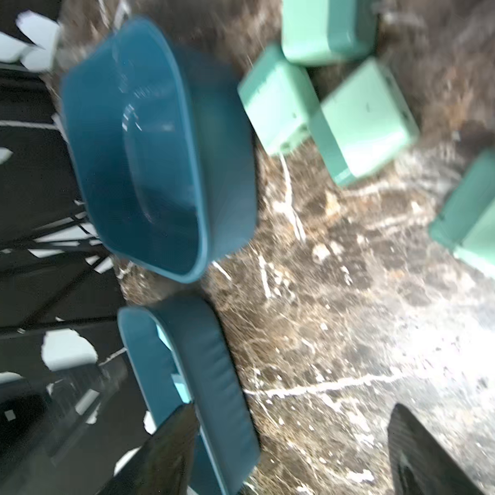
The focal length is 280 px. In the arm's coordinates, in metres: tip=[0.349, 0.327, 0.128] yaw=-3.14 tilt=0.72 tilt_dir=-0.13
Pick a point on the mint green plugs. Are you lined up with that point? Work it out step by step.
Mint green plugs: at (364, 120)
Spot straight below the gripper: (409, 286)
Error right in the image ≈ -0.026 m
Error up in the image ≈ 0.088 m
Image right, in the arm's axes = (cos(yaw), sin(yaw)) = (cos(-3.14), sin(-3.14)) = (-1.000, -0.002)
Image up, in the arm's axes = (-sin(yaw), cos(yaw)) = (0.002, -1.000)
Move = error right · image right + error up · image up = -0.026 · (-1.000, -0.002) + 0.088 · (0.002, -1.000) = (0.026, -0.088) m
New position = tip + move = (0.349, 0.327) + (0.026, -0.088) = (0.375, 0.239) m
Distance to move = √(0.026² + (-0.088)²) = 0.092 m
Lined up (within 0.02 m)? 0.092 ≥ 0.02, so no
